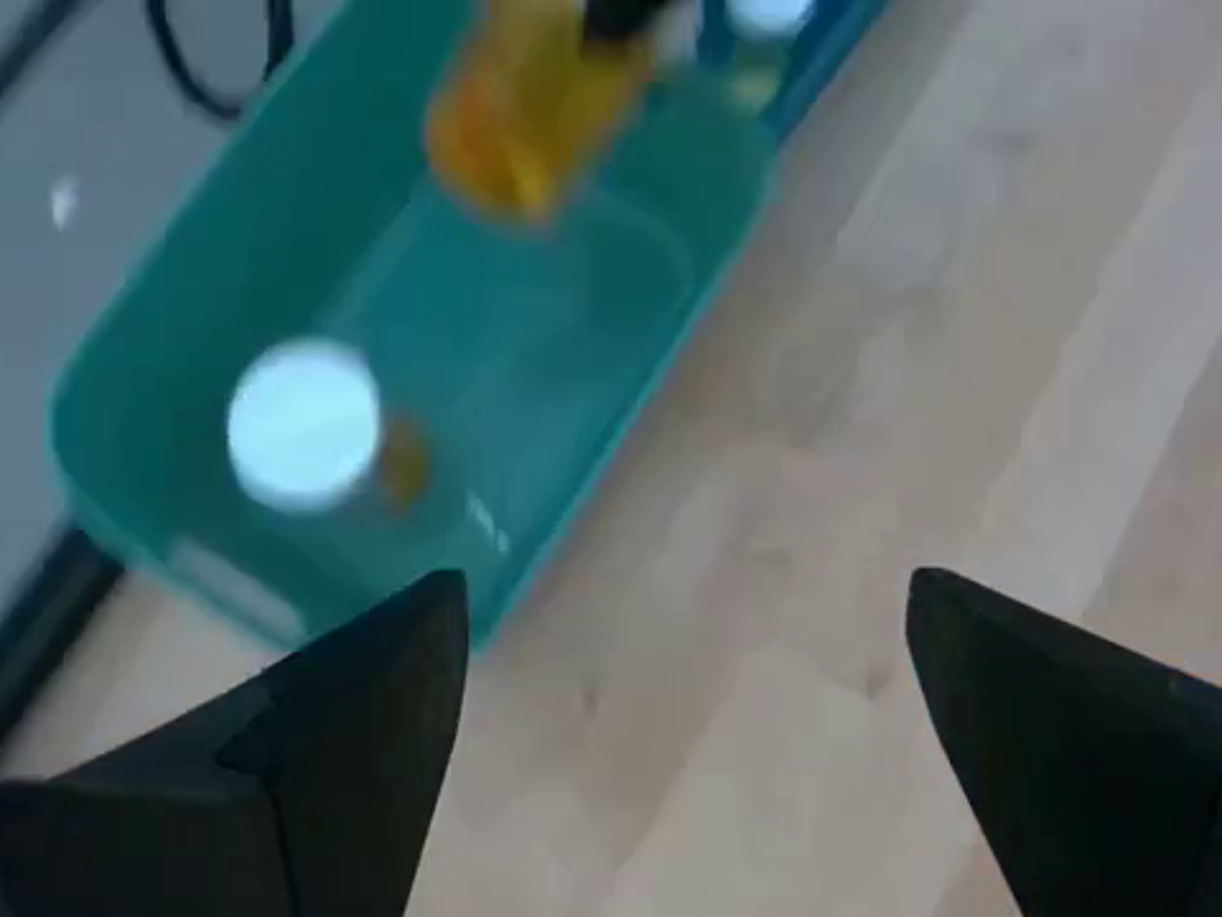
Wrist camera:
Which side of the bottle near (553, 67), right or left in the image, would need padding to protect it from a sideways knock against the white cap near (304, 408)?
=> left
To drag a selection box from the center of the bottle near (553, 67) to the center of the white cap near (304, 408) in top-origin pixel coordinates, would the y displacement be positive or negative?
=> positive
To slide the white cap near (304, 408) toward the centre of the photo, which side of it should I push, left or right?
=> left
